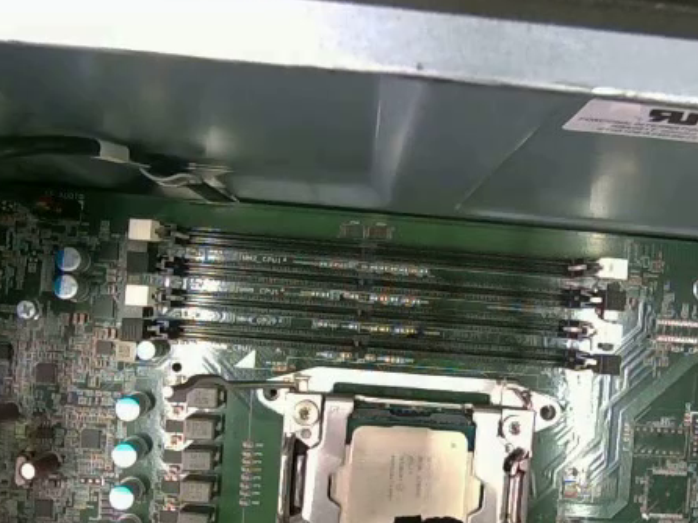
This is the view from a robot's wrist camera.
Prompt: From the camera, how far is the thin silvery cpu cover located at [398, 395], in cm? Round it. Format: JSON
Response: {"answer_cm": 20}

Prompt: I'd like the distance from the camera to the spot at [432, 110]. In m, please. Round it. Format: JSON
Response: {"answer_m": 0.11}

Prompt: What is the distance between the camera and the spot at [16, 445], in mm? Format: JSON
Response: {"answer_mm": 208}

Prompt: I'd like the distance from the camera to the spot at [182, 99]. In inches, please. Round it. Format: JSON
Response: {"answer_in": 5}

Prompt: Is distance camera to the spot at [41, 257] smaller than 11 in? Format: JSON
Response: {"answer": true}

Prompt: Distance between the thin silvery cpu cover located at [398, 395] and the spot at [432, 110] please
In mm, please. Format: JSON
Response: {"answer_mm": 119}

